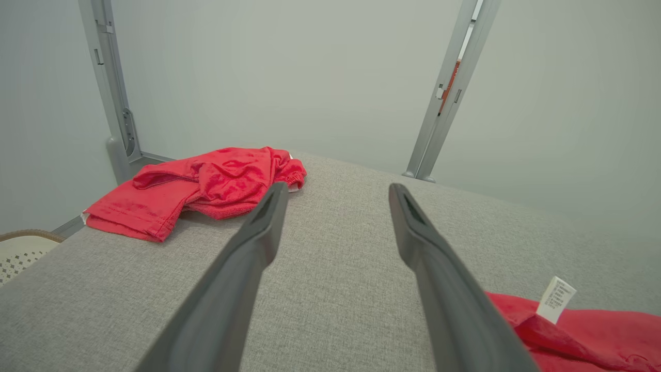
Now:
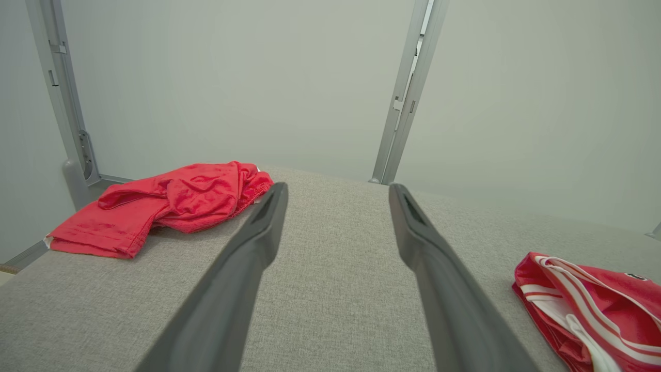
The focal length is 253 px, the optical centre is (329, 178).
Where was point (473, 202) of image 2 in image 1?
[524, 207]
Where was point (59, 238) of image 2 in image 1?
[94, 216]
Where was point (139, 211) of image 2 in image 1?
[170, 194]
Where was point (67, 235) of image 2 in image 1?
[102, 213]
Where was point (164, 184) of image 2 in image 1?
[196, 167]
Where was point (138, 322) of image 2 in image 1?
[163, 310]
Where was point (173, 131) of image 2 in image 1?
[209, 113]
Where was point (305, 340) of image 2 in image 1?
[334, 350]
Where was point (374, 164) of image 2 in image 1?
[410, 155]
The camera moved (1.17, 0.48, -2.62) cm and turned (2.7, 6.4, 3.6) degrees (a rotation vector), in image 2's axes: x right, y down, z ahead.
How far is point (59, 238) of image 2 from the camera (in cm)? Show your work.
Same point in image 1: (94, 216)
Lens distortion: too large to triangulate
Depth by eye ~ 28.1 cm
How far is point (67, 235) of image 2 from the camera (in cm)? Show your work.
Same point in image 1: (102, 213)
Lens distortion: too large to triangulate
Depth by eye ~ 27.9 cm
